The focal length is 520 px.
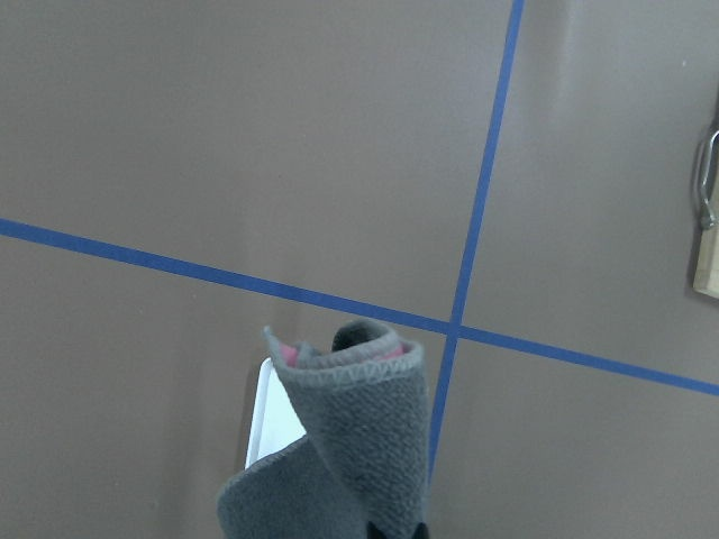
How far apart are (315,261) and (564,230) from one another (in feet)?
0.733

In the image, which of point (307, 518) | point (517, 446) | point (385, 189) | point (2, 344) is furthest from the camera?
point (517, 446)

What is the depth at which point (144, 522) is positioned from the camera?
13.57 inches

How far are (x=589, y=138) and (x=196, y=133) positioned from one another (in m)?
0.335

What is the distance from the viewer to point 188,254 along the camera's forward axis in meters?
0.359

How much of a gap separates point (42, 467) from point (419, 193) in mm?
321

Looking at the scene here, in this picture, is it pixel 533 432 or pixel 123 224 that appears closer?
pixel 123 224

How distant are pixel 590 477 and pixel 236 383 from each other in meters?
0.316

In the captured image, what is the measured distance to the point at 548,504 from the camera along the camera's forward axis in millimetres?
440

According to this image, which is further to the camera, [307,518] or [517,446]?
[517,446]

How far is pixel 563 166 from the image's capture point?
45.6 cm

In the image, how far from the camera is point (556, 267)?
45.1 centimetres

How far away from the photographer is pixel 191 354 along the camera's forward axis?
1.173ft

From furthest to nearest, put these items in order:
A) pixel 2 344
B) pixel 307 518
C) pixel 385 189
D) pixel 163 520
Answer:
pixel 385 189
pixel 163 520
pixel 2 344
pixel 307 518

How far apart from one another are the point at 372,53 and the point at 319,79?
0.049 meters

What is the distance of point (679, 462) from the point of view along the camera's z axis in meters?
0.485

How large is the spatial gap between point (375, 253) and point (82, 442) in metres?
0.237

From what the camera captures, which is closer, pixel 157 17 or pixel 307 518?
pixel 307 518

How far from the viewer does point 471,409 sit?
0.421 meters

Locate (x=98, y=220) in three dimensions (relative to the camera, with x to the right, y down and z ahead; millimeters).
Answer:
(-172, -34, 343)

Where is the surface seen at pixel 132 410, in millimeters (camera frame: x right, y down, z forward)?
(-151, 91, 345)

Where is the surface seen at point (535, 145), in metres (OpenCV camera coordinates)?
(0.150, -0.109, 0.448)

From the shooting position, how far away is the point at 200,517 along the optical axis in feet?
1.166
